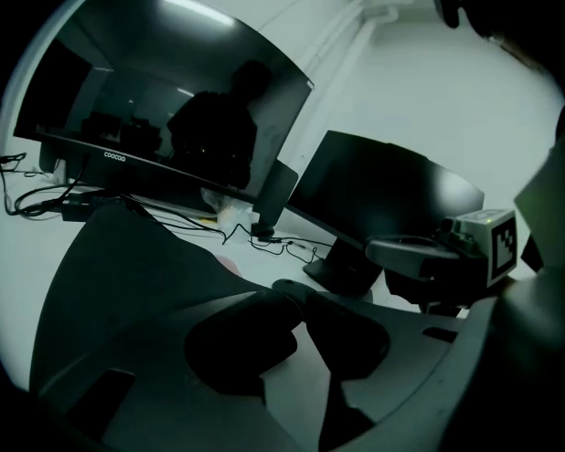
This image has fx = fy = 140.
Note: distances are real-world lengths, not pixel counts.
Query: Tell me the distance between the point at [279, 213] and the point at [304, 341].
Result: 44.3 cm
Query: Camera-to-point at [275, 236] range?
Result: 51.6 cm
Query: Distance between the point at [307, 156] and the point at [256, 244] please
Result: 43.3 cm
Query: Camera-to-point at [208, 183] range?
Result: 25.5 cm
